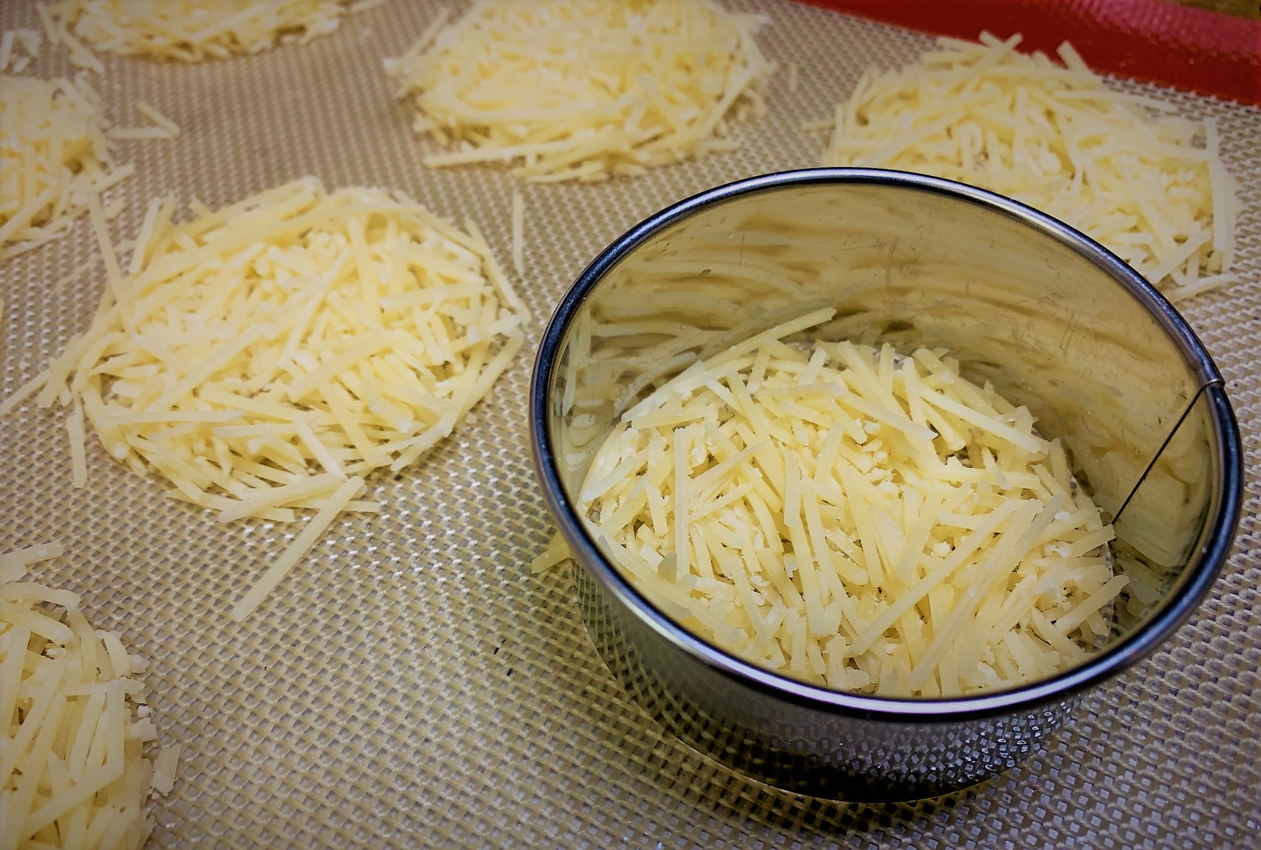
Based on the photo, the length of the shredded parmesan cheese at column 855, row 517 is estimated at 2.7 in.
